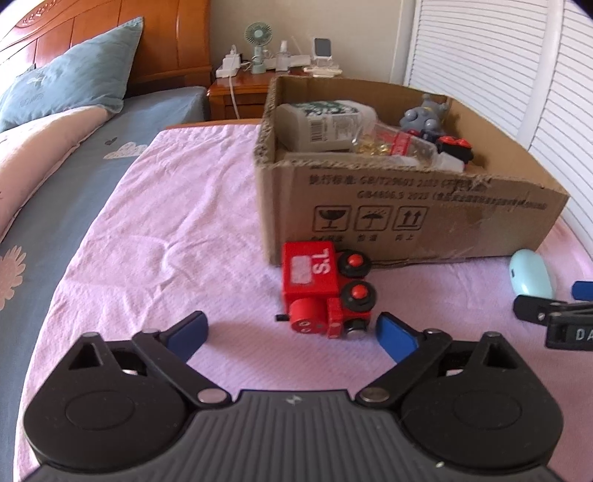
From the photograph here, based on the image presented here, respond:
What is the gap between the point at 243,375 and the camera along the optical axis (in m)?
0.134

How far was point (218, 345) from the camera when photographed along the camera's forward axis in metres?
0.144

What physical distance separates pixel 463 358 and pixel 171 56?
1124 millimetres

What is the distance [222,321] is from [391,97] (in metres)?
0.342

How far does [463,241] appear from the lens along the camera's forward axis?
0.169m

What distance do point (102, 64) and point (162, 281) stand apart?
2.972ft

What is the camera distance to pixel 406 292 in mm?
170

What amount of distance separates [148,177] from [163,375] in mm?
250

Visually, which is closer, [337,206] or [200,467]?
[200,467]

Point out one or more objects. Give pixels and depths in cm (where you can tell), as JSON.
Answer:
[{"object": "red toy train", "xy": [326, 291], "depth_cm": 13.8}, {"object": "nightstand", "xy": [241, 89], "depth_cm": 72.8}, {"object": "white bottle", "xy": [322, 124], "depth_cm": 22.3}, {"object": "blue pillow", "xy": [70, 78]}, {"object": "cardboard box", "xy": [408, 219], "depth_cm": 15.3}]

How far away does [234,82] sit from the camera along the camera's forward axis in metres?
0.764

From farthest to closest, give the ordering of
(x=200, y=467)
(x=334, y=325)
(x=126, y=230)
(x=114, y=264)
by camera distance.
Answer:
(x=126, y=230)
(x=114, y=264)
(x=334, y=325)
(x=200, y=467)

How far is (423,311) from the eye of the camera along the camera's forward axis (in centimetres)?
16.0

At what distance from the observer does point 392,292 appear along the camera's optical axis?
0.171 metres

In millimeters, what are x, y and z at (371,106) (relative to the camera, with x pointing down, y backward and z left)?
(-191, -327, -105)

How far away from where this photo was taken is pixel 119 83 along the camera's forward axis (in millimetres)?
642

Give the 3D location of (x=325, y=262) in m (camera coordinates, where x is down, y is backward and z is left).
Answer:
(0.007, -0.150, -0.017)

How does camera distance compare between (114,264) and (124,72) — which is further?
(124,72)
